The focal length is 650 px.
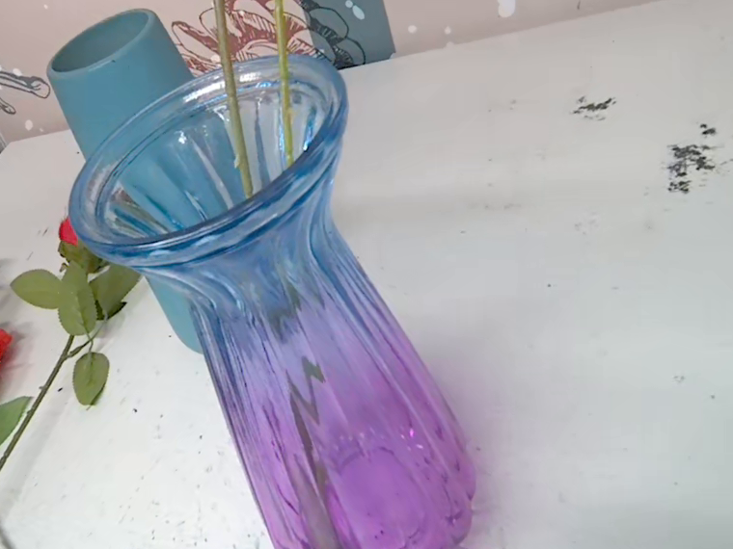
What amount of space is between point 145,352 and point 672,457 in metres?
0.338

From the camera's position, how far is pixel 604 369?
0.379 m

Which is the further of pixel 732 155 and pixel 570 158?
pixel 570 158

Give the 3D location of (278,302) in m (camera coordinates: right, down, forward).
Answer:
(-0.030, 0.008, 0.209)

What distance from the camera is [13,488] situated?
423mm

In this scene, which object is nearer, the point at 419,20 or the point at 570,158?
the point at 570,158

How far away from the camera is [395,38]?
694mm

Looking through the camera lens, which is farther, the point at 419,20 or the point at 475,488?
the point at 419,20

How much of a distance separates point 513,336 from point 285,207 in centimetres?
25.5

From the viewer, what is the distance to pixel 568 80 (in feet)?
1.860

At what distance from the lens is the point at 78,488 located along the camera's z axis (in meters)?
0.410

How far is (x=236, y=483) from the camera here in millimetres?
385

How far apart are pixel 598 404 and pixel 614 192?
0.517 feet

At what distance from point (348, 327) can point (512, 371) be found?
0.177m

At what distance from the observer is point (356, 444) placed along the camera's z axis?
259 mm

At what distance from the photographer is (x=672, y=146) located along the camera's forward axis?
1.576ft

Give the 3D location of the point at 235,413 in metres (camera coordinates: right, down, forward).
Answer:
(-0.052, 0.050, 0.250)
